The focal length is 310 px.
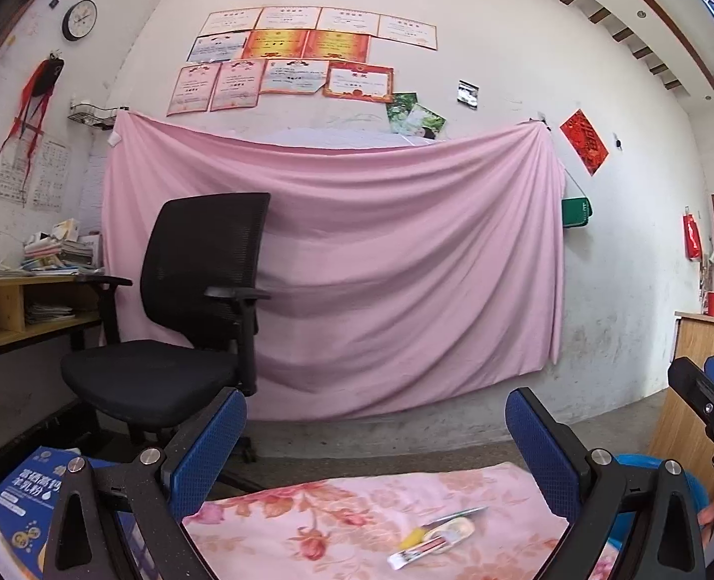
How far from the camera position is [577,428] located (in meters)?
1.22

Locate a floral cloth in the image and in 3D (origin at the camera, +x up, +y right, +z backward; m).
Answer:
[321,525], at (-0.235, -0.039, -0.240)

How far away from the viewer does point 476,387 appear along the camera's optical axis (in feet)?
3.61

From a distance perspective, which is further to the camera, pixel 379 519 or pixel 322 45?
pixel 322 45

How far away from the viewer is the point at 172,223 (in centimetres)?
88.3

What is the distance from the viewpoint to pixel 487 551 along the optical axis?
0.20m

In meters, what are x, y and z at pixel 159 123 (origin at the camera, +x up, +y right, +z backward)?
(0.634, -0.754, -0.861)

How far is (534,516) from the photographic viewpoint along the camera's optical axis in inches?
8.94

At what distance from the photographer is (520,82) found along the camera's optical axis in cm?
115.3

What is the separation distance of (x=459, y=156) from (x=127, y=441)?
179.3 cm

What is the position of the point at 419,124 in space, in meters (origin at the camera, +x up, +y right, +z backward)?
(0.671, 0.244, -1.094)

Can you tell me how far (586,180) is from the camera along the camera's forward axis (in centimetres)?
122.8

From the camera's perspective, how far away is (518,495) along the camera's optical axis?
27.2 centimetres

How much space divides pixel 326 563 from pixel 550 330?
50.17 inches

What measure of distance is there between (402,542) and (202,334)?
855mm

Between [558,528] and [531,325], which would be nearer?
[558,528]

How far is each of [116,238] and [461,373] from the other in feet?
4.45

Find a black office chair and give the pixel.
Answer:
(181,315)

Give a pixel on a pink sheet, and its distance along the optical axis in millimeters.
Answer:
(396, 265), 1037 millimeters
